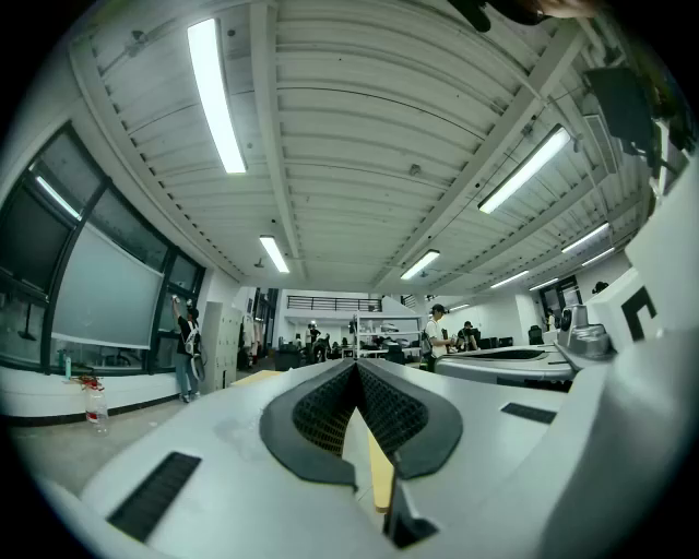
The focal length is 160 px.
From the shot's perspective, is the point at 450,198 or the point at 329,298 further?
the point at 329,298

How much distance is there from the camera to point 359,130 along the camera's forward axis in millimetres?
1114

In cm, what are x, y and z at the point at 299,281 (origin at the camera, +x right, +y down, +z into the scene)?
(-139.4, 6.0, 428.7)

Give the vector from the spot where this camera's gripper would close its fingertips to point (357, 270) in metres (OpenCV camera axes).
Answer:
(0.119, -0.252, 3.657)

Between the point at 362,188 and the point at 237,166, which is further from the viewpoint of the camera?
the point at 362,188

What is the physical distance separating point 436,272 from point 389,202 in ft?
8.961

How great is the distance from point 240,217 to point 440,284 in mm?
4939

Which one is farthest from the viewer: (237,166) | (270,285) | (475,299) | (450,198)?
(475,299)

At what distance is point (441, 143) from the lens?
114.9cm

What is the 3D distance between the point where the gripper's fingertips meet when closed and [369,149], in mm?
1708

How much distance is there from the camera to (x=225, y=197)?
1.652m

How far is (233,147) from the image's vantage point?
86.8cm

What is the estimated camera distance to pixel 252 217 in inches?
81.51

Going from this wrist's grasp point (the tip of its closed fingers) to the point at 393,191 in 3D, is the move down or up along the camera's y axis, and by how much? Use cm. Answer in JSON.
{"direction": "up", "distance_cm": 105.6}

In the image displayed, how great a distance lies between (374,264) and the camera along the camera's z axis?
11.017 feet

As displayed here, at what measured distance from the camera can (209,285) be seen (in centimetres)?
275.5

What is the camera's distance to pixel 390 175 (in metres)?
1.536

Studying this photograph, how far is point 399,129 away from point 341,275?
328.4 cm

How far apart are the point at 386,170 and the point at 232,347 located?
13.617ft

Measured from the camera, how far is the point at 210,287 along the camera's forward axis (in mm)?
2763

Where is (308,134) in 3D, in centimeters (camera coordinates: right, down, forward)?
(-37.4, -124.1, 113.0)

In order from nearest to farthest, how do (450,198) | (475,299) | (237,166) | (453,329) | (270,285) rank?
(237,166) < (450,198) < (270,285) < (475,299) < (453,329)

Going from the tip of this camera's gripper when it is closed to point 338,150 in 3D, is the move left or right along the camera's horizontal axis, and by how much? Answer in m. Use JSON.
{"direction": "left", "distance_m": 0.137}

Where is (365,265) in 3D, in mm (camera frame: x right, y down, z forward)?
(286, -284, 3565)

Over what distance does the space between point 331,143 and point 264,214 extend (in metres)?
1.330

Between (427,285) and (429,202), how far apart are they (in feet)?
11.236

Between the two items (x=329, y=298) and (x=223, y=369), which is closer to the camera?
(x=223, y=369)
